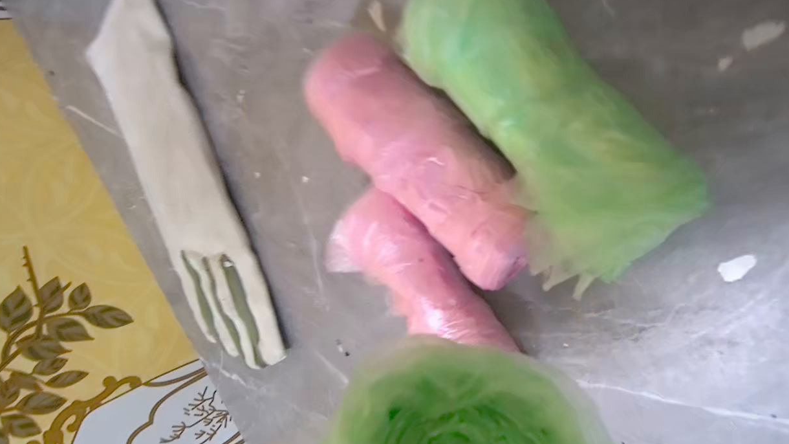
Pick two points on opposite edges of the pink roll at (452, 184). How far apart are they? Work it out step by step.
True size ≈ 10.2 cm
Edge pixels: (320, 56), (525, 255)
Size in pixels = √((525 − 320)² + (255 − 56)²) = 286 px
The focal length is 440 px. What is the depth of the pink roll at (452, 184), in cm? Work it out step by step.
Distance from the camera = focal length × true size ÷ size in pixels = 440 × 10.2 ÷ 286 = 15.7 cm
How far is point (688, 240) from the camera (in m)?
0.140
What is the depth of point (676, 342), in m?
0.153
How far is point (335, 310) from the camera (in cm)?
27.6
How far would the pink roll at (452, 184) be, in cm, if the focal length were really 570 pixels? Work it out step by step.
Distance from the camera = focal length × true size ÷ size in pixels = 570 × 10.2 ÷ 286 = 20.3 cm
